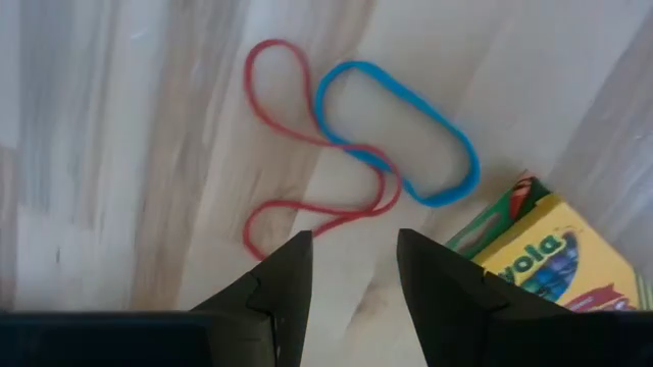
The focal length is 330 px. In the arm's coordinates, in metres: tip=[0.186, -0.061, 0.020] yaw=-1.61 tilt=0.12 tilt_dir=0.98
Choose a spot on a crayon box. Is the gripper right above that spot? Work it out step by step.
Crayon box: at (547, 254)
Where the gripper would land: (360, 207)
Gap right in the image: about 0.075 m
Gap up in the image: about -0.014 m
Image right, in the arm's axes = (cos(yaw), sin(yaw)) = (cos(-1.61), sin(-1.61)) = (-0.039, -0.999)
Image up, in the arm's axes = (-sin(yaw), cos(yaw)) = (0.999, -0.039)
Move = gap right * image right + gap up * image up = 0.075 * (-0.039, -0.999) + (-0.014) * (0.999, -0.039) = (-0.017, -0.074) m
Goal = tip + move = (0.186, -0.061) + (-0.017, -0.074) = (0.169, -0.135) m
Length of the move = sqrt((-0.017)^2 + (-0.074)^2) = 0.076 m
Lined up (within 0.02 m)? 0.076 >= 0.02, so no
